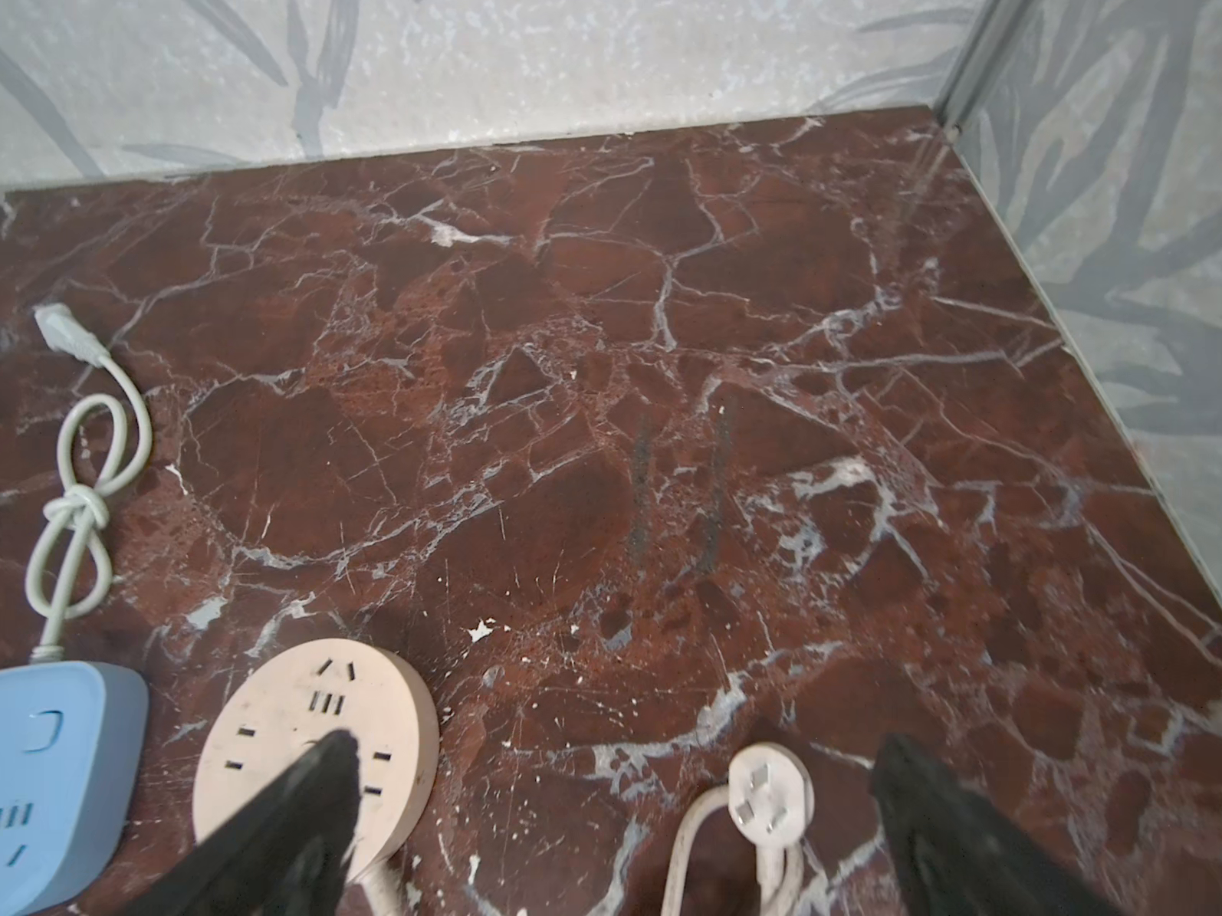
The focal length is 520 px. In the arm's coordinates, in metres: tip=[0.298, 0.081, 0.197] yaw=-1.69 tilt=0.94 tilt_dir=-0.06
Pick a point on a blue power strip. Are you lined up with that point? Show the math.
Blue power strip: at (18, 748)
Where the gripper would land if it went straight down: (634, 747)
Offset right in the picture: about -0.281 m
Offset up in the picture: about 0.000 m
Picture right, in the arm's axes = (cos(yaw), sin(yaw)) = (cos(-1.69), sin(-1.69)) = (-0.119, -0.993)
Picture up, in the arm's axes = (-sin(yaw), cos(yaw)) = (0.993, -0.119)
Move = offset right * picture right + offset up * picture up = -0.281 * (-0.119, -0.993) + 0.000 * (0.993, -0.119) = (0.033, 0.279) m
Goal = tip + move = (0.298, 0.081) + (0.033, 0.279) = (0.331, 0.360) m
Length of the move = sqrt(0.033^2 + 0.279^2) = 0.281 m
Lined up (within 0.02 m)? 0.281 >= 0.02, so no
